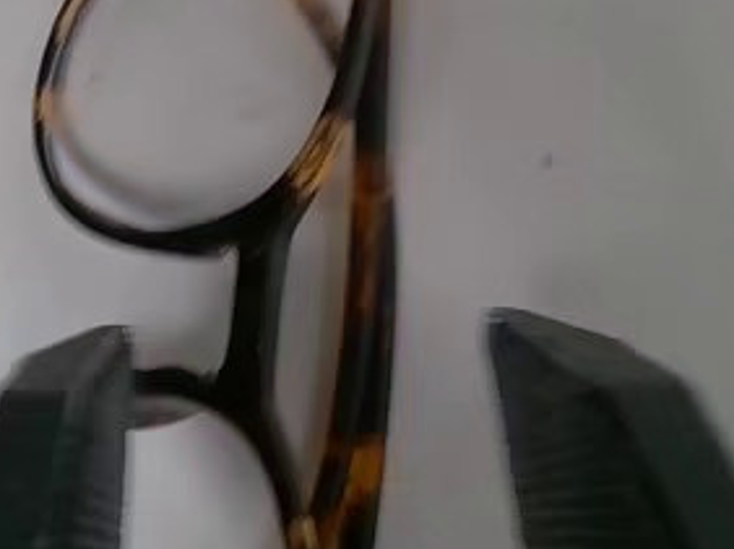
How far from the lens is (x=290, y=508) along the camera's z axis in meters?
0.11

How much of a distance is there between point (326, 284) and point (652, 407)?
0.162 feet

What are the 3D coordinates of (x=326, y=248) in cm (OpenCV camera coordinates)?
(-0.5, -0.3, 12.2)

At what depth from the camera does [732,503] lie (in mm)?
72

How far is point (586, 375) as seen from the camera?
0.278 ft

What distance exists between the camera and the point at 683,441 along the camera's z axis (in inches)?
2.99

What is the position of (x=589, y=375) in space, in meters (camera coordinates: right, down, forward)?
(0.017, 0.008, 0.085)

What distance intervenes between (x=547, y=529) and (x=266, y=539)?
0.03 metres

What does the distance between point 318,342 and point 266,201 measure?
0.057 feet

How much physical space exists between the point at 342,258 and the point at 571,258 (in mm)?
26

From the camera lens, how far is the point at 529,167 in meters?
0.12

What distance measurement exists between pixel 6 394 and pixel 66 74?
59mm

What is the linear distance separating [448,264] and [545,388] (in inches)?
1.24

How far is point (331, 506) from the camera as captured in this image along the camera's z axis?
11.5 cm

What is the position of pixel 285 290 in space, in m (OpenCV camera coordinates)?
(-0.010, 0.002, 0.120)

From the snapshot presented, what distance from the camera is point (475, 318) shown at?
12.1 centimetres

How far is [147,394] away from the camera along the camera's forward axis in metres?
0.11

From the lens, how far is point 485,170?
12.5 centimetres
